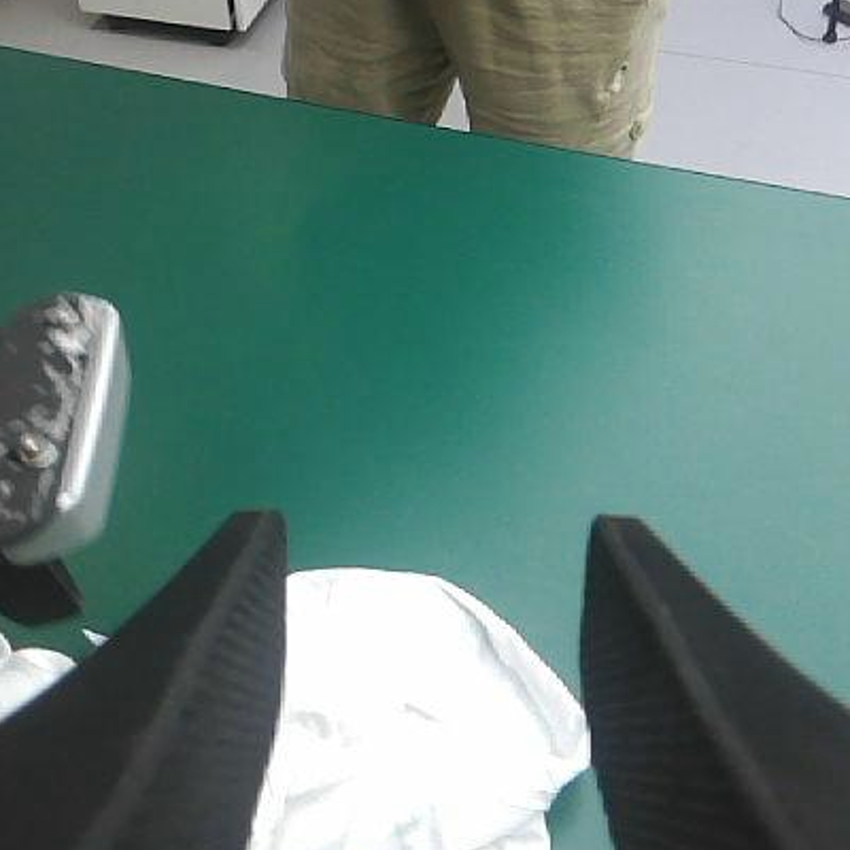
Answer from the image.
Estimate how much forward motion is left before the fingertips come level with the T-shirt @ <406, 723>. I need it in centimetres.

Approx. 26.0 centimeters

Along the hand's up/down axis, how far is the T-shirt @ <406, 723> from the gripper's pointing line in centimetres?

25.4 centimeters down

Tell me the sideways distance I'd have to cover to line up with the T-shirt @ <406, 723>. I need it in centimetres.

0.9 centimeters to the left

